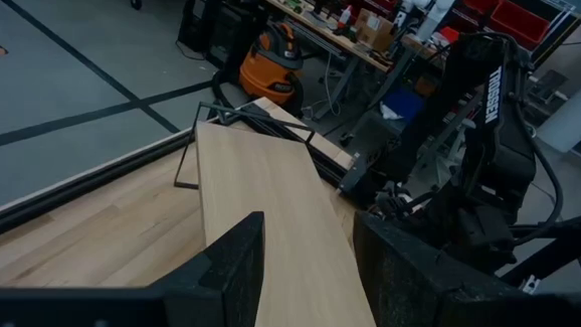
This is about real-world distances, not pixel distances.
Between pixel x=342, y=99 and pixel x=508, y=126, the distance is 307.4 centimeters.
Straight-line distance, pixel x=130, y=54 to pixel x=109, y=78: 43.8 centimeters.
The camera sees pixel x=391, y=164 at a depth of 70.7 centimeters.
Pixel x=342, y=99 is at a depth of 342.9 centimeters.
Pixel x=316, y=319 and pixel x=103, y=233 sit about 32.2 centimeters from each other.
Pixel x=130, y=54 and pixel x=508, y=126 differ in depth, and the closer of them is pixel x=508, y=126.
In the depth comparison of pixel x=103, y=233 and pixel x=316, y=319, the closer one is pixel x=316, y=319.
